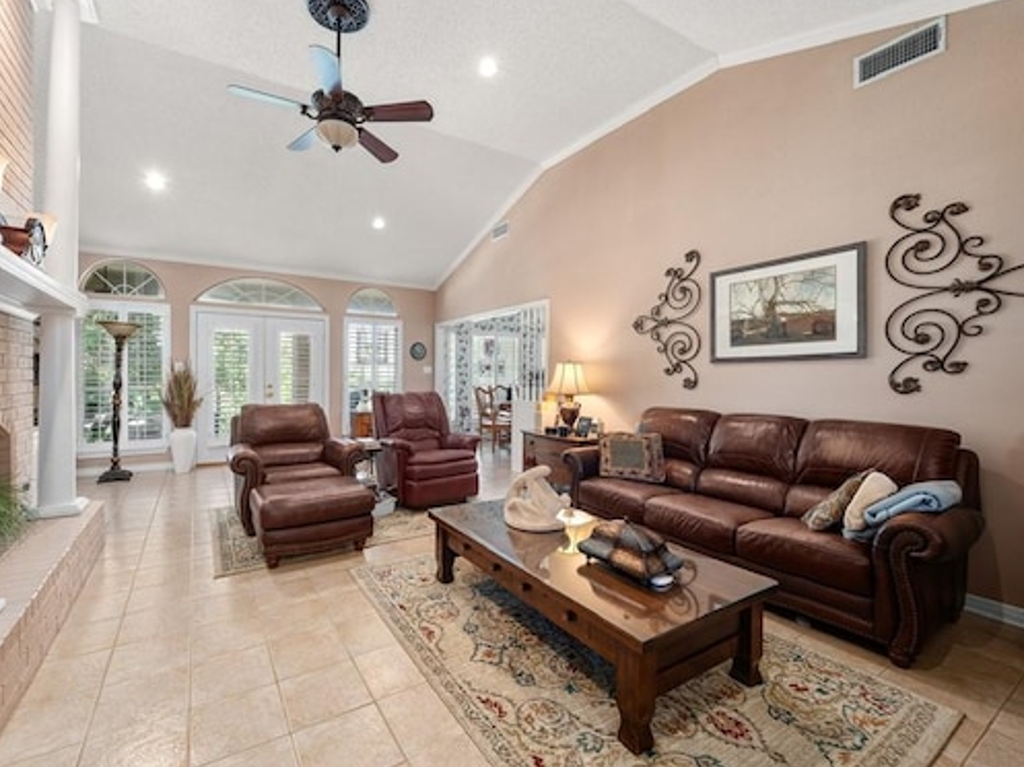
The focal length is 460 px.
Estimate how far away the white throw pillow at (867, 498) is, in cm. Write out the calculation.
Endpoints: (892, 478), (844, 532)
Actual span ≈ 35.0 cm
Span in pixels = sqrt((892 - 844)^2 + (532 - 478)^2) = 72 px
Depth = focal length * actual span / span in pixels = 460 * 35.0 / 72 = 223.6 cm
